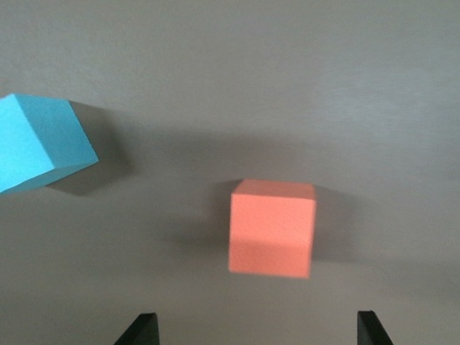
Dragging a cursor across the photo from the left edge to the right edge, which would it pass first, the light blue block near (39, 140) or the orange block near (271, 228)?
The light blue block

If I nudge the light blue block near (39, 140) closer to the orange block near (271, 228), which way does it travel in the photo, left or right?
Right

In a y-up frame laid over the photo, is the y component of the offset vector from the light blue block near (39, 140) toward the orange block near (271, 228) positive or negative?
Negative

